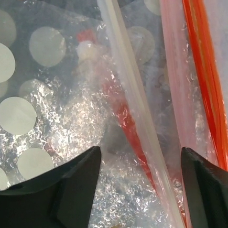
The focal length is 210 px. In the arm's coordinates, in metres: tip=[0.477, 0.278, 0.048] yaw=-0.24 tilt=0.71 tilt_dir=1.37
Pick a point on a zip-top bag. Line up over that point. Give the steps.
Zip-top bag: at (14, 112)
Where the gripper would land: (141, 145)
Error right in the image ≈ -0.098 m
Error up in the image ≈ 0.025 m
Image right, in the arm's axes = (cos(yaw), sin(yaw)) = (cos(-0.24), sin(-0.24)) = (0.971, -0.238)
Image up, in the arm's axes = (-sin(yaw), cos(yaw)) = (0.238, 0.971)
Move = error right * image right + error up * image up = -0.098 * (0.971, -0.238) + 0.025 * (0.238, 0.971) = (-0.089, 0.048) m
Target = tip + move = (0.477, 0.278) + (-0.089, 0.048) = (0.388, 0.326) m
Length of the move = sqrt((-0.089)^2 + 0.048^2) = 0.101 m
Already lined up (within 0.02 m)? 0.101 >= 0.02, so no
